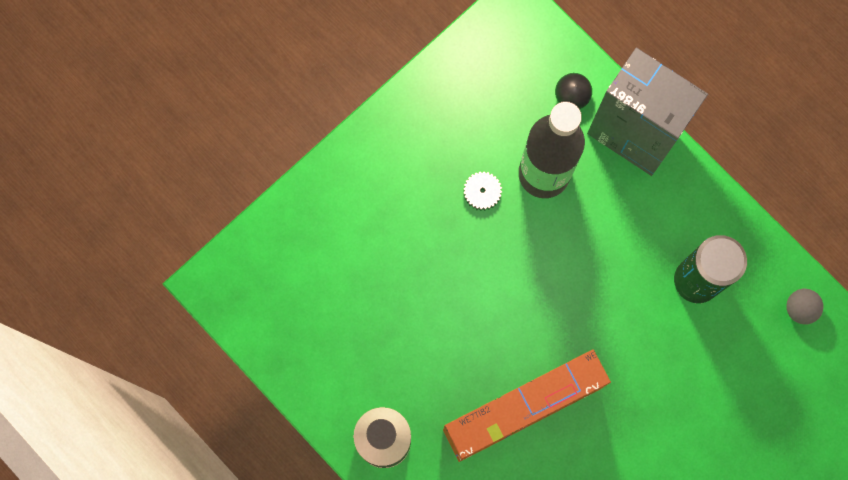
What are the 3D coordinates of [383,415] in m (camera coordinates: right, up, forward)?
(-0.041, -0.180, 1.426)

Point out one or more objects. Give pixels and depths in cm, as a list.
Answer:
- bottle (382, 437): 139.4 cm
- ball (574, 90): 157.1 cm

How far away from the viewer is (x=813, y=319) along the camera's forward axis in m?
1.535

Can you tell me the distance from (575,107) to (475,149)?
0.814ft

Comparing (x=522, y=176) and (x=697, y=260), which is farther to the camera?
(x=522, y=176)

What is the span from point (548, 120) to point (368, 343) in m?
0.339

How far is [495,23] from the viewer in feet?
5.349

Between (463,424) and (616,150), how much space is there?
37.2 centimetres

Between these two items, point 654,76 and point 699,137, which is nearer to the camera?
point 654,76

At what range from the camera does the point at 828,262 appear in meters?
2.194

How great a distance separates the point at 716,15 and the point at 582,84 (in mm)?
782

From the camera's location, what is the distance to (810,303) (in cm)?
152.9

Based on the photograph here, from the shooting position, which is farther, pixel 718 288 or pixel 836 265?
pixel 836 265

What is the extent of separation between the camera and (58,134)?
2226 millimetres

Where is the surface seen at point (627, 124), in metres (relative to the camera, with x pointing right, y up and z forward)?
(0.218, 0.124, 1.492)

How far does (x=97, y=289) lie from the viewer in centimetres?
217.8

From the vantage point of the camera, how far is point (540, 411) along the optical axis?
145.3 centimetres

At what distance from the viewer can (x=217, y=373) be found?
84.82 inches
